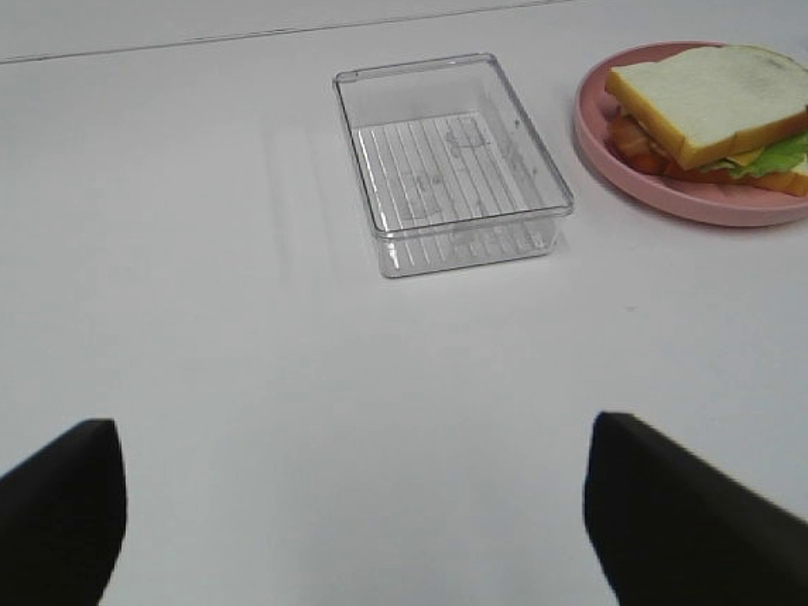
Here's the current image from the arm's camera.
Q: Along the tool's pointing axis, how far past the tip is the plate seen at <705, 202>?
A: It's 35.8 centimetres.
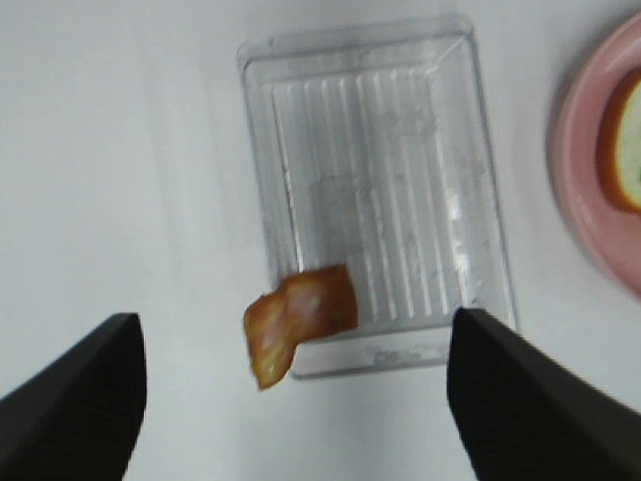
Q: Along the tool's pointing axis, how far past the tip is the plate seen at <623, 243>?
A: It's 22.1 centimetres.
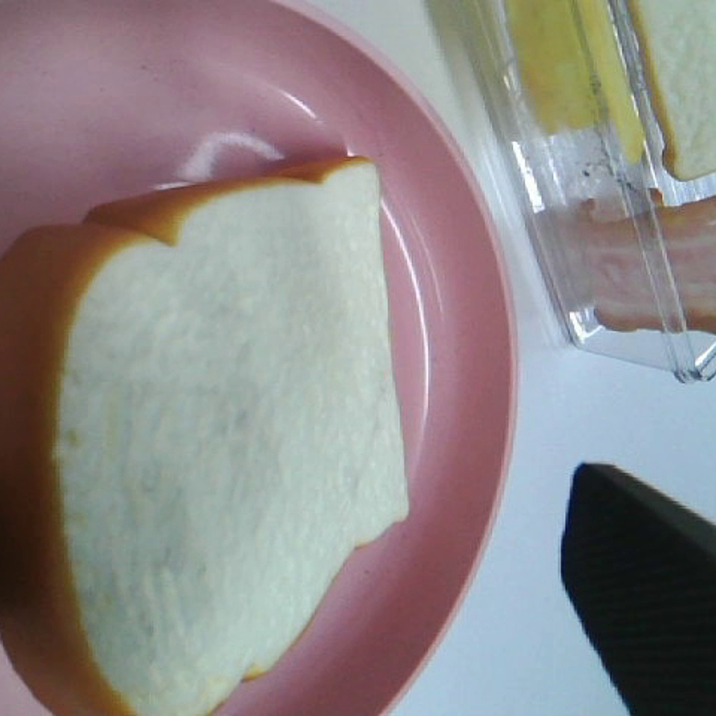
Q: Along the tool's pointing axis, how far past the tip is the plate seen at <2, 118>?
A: It's 7.1 centimetres.
